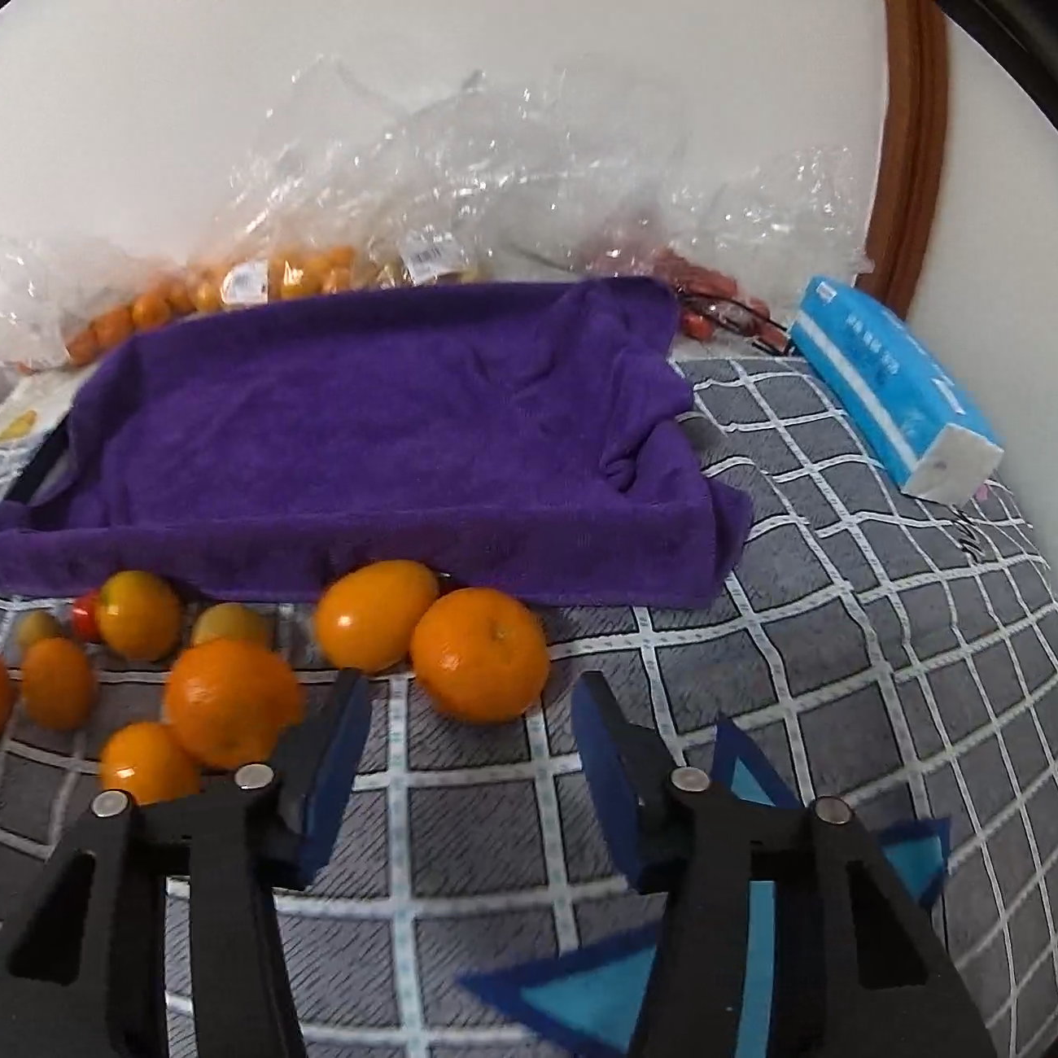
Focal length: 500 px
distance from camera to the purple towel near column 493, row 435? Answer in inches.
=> Its depth is about 9 in.
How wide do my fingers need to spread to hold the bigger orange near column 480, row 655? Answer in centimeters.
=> About 4 cm across.
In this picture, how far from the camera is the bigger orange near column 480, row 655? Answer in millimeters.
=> It's about 134 mm away.
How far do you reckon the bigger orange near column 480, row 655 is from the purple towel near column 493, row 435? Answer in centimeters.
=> Best guess: 12 cm.
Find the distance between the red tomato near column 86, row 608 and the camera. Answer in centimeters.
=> The camera is 15 cm from the red tomato near column 86, row 608.
